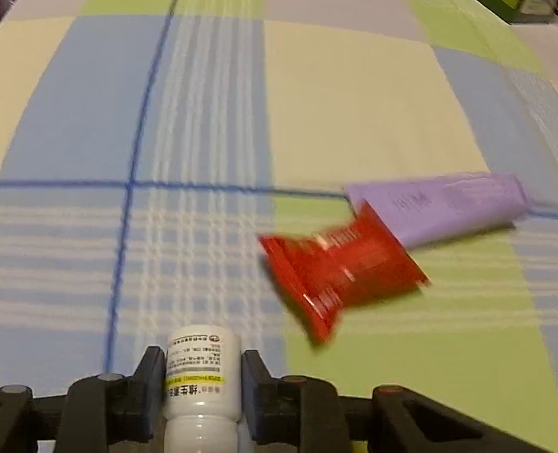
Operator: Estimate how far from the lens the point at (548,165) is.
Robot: approx. 11.3 inches
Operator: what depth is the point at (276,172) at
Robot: approx. 9.1 inches
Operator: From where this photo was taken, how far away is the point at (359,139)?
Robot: approx. 10.1 inches
